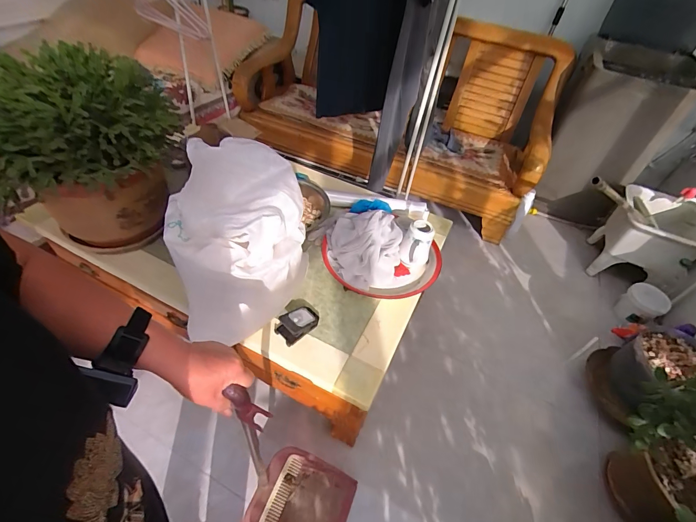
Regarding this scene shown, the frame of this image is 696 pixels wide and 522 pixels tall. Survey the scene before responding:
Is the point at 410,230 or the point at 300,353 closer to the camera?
the point at 300,353

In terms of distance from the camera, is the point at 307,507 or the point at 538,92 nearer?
the point at 307,507

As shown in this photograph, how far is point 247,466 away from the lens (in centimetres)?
114.5

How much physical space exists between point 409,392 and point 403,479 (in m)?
0.307

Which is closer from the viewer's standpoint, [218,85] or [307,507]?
[307,507]

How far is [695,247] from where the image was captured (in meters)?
1.510

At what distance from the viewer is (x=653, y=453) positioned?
1.050 meters

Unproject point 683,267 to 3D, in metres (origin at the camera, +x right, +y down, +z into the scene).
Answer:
(1.535, 0.028, 1.603)

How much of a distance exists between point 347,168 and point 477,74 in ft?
2.916

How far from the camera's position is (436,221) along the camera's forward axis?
51.64 inches

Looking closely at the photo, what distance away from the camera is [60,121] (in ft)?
2.820

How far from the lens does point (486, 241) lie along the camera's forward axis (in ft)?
6.351

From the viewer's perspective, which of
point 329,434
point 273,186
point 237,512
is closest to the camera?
point 273,186

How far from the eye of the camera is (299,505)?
105.5 cm

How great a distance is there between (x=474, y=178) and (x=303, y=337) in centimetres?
127.7

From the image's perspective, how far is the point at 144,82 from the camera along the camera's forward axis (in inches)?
41.65

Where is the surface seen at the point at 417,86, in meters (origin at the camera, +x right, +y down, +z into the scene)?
(0.267, -0.673, 1.352)

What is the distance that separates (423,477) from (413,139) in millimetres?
1347

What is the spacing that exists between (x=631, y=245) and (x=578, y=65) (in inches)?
37.61

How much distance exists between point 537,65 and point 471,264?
3.583ft

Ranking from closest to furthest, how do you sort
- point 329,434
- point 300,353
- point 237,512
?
point 300,353 → point 237,512 → point 329,434

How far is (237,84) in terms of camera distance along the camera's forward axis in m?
2.047

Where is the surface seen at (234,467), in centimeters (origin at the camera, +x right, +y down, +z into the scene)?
(-37.1, 67.6, 114.7)
